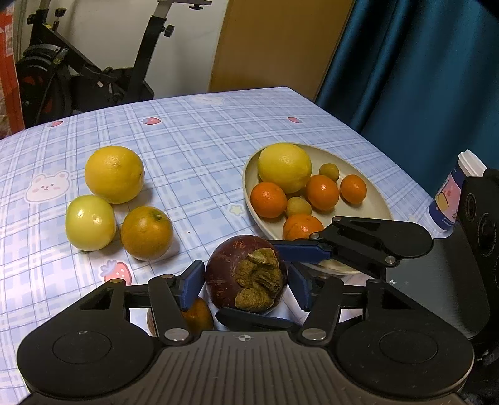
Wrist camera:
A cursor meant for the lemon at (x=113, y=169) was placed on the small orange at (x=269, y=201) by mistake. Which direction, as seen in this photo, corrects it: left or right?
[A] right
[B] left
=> B
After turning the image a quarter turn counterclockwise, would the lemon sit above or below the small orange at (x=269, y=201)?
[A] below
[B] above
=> A
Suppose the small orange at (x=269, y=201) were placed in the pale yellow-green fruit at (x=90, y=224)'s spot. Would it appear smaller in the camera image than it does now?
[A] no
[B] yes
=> A
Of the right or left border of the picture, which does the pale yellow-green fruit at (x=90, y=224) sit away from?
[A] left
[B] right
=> B
